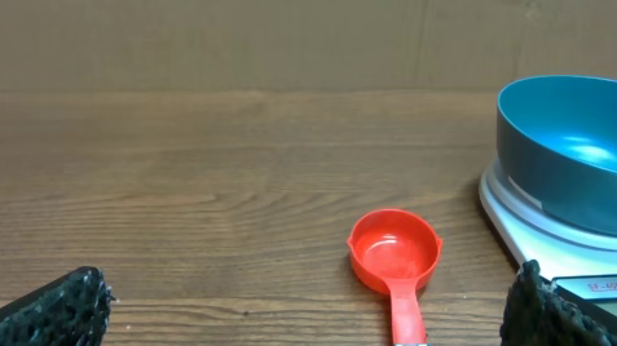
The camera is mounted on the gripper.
Q: For alignment with the blue bowl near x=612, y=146, what lateral step should the arm take?
A: right by 10.7 inches
Q: how far sideways is the scoop near x=393, y=240 from the tool tip
A: right by 2.5 inches
